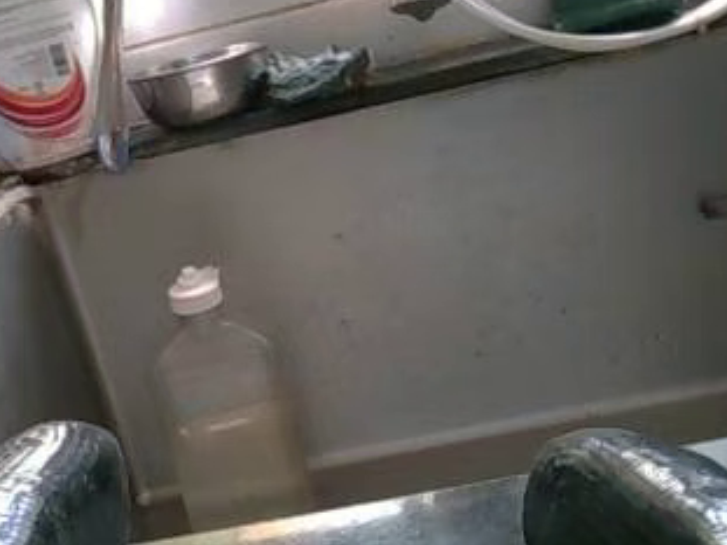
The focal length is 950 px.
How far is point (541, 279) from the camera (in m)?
0.555
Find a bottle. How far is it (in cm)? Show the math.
Pixel: (225, 412)
Edge pixels: (166, 404), (283, 381)
Size in pixels = √((283 − 166)² + (404 − 381)²) = 119 px
Actual size ≈ 6.6 cm
Distance = focal length × actual size ÷ size in pixels = 950 × 6.6 ÷ 119 = 52.7 cm
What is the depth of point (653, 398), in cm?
57.9
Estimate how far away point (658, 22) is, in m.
0.496
